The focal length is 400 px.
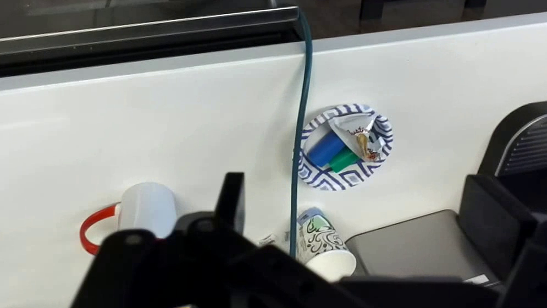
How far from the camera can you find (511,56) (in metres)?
0.584

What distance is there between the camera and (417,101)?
597mm

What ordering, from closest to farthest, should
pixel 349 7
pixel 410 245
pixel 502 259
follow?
pixel 502 259 → pixel 349 7 → pixel 410 245

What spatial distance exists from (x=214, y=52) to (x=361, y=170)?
281mm

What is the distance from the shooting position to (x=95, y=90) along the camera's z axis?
476 mm

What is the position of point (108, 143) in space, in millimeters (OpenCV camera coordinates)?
(-213, -13, 522)

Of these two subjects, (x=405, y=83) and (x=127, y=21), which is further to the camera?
(x=405, y=83)

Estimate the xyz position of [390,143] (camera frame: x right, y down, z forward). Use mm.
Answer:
(170, -15, 587)

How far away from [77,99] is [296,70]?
0.269m

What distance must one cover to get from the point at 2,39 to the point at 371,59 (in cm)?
45.1

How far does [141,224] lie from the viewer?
509 mm

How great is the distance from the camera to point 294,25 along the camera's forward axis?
21.09 inches

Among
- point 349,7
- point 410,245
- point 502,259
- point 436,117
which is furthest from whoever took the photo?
point 410,245

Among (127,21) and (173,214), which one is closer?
(127,21)

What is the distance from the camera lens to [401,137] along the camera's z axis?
63.3 cm

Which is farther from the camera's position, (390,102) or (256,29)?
(390,102)

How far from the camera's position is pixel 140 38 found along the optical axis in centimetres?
49.8

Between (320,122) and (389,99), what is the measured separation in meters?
0.122

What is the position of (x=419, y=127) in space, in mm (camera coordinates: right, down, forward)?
(228, -41, 629)

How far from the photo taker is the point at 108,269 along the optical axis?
0.097m

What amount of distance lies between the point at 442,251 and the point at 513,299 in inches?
26.90

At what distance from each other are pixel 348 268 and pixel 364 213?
141mm

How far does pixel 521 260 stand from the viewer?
0.309 ft
